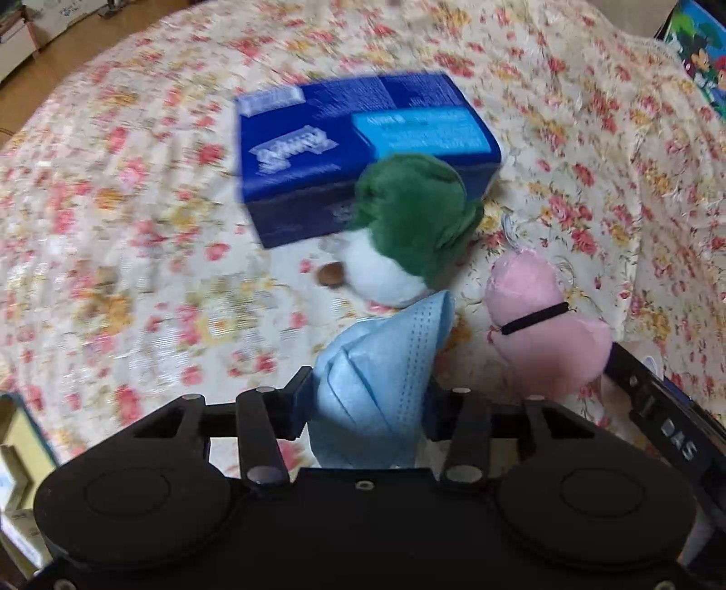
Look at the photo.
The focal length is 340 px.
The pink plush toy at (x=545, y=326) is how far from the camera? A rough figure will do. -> Around 6 inches
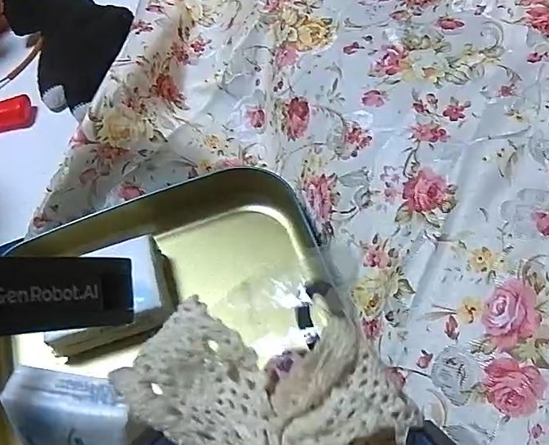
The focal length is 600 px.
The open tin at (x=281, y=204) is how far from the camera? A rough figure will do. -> Around 14 inches
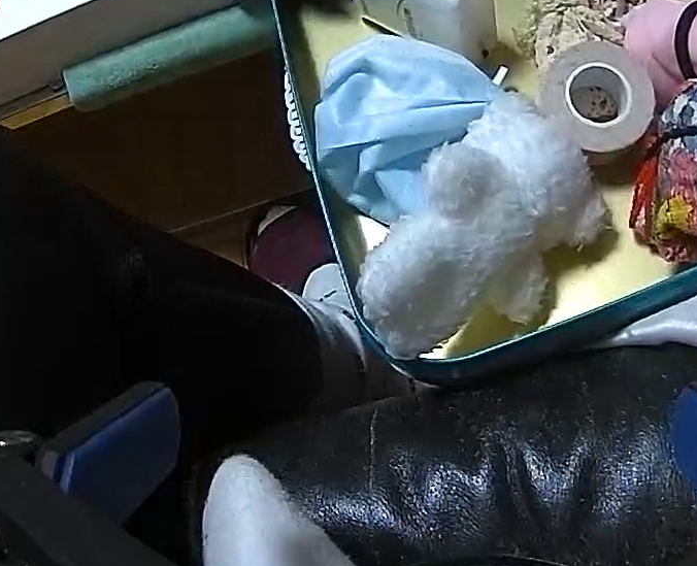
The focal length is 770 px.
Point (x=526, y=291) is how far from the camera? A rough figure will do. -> Around 11 inches
